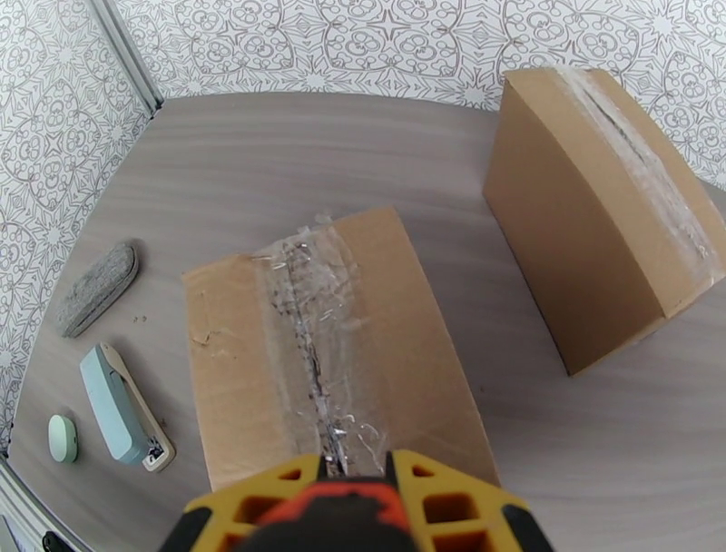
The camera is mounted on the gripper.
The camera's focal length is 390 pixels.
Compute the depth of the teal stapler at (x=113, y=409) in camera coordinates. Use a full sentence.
The teal stapler at (x=113, y=409) has a depth from the camera of 0.280 m.
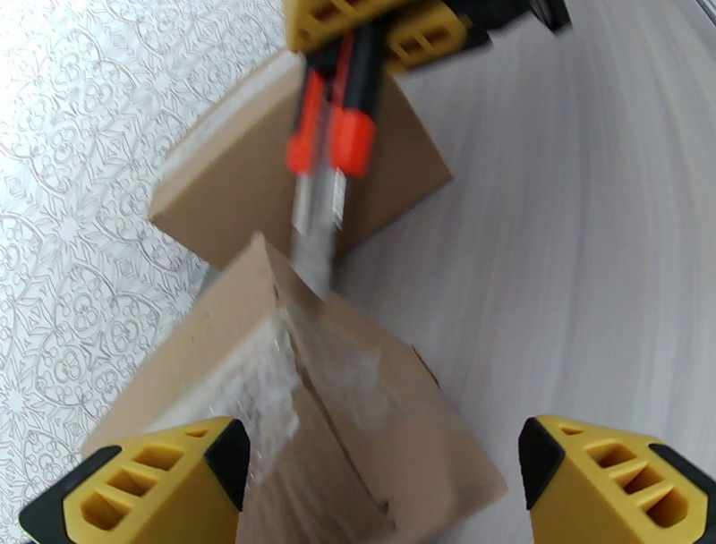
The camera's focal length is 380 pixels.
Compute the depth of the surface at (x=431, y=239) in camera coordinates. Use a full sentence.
The surface at (x=431, y=239) has a depth from the camera of 0.322 m.
